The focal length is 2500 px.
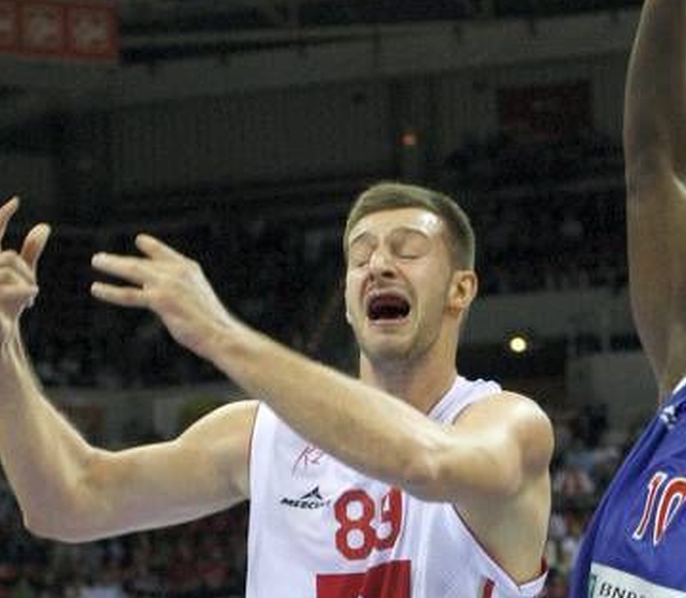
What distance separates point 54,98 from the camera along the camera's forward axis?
118ft

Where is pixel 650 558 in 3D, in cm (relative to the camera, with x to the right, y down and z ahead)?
(59, 50, 478)

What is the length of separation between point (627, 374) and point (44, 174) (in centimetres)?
992

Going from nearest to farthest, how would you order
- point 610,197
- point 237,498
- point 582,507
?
1. point 237,498
2. point 582,507
3. point 610,197

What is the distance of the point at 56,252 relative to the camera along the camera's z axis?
3581 centimetres

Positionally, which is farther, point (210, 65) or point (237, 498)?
point (210, 65)

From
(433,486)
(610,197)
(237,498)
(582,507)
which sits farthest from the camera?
(610,197)

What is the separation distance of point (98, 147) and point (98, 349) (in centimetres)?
332

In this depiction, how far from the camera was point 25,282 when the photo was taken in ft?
15.0

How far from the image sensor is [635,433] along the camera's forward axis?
97.7 ft

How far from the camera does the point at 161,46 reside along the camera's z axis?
1368 inches

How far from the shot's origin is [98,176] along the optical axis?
1424 inches

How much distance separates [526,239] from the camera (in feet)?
110

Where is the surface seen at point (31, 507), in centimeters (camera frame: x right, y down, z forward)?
(-60, 40, 482)

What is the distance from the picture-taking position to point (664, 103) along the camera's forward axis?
5.56m

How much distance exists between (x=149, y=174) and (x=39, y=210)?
1.67 m

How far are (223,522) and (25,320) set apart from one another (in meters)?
5.91

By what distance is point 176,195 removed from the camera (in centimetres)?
3619

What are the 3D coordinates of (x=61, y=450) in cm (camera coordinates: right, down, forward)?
(-53, 29, 477)

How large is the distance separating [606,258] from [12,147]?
9.12m

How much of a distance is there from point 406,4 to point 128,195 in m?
5.22

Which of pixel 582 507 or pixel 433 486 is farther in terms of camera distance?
pixel 582 507
